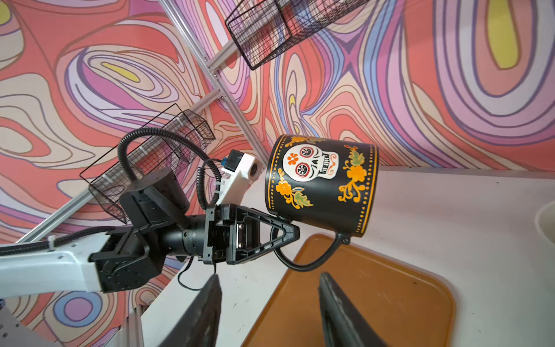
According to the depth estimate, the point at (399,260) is 34.9 cm from the camera.
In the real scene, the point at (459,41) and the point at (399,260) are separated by 36.1 cm, point to point.
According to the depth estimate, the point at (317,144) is 21.3 cm from the camera.
